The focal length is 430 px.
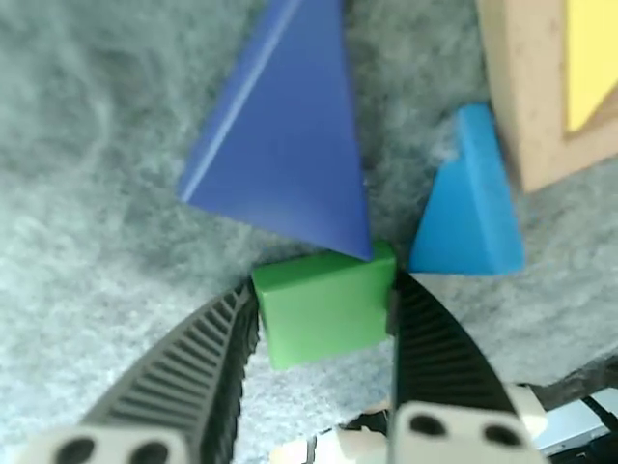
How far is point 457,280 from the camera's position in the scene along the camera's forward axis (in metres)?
0.129

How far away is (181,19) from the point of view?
0.069 meters

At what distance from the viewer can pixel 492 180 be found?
0.088 meters

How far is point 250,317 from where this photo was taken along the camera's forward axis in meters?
0.110

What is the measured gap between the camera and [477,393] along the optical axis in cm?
8.2

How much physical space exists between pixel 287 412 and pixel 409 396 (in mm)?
90

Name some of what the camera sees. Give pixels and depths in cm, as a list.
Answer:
- light blue triangle [467, 203]: 9.2 cm
- green square [324, 304]: 11.0 cm
- dark blue triangle [286, 146]: 7.7 cm

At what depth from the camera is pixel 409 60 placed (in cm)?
8.1

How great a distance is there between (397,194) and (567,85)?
0.128 ft

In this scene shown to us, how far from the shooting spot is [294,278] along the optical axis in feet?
0.344

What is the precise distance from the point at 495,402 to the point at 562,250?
2.72 inches

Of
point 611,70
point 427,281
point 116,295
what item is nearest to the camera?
point 611,70

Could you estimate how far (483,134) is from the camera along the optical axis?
88mm

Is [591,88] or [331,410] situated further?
[331,410]

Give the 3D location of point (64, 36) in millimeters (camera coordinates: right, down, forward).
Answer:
(-37, -30, 67)

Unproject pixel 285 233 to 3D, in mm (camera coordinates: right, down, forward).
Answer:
(-5, 0, 90)

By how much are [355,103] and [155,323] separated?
0.076 m

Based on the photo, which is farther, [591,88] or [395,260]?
[395,260]
